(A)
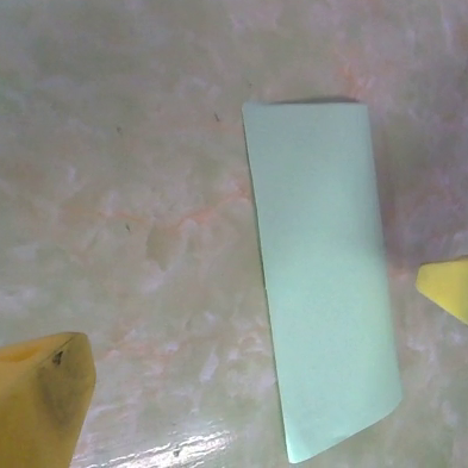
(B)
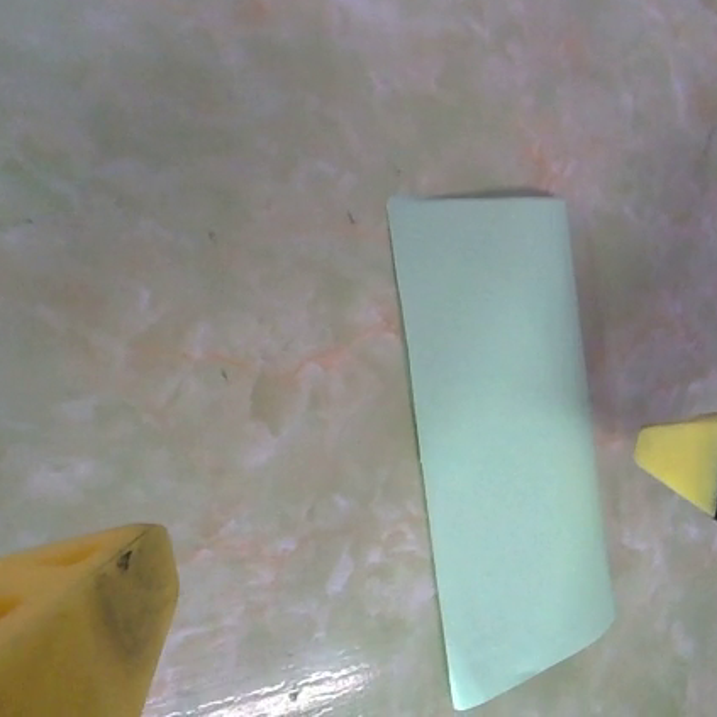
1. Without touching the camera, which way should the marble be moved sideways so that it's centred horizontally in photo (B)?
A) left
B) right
B)
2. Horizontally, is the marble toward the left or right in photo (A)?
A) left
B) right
A)
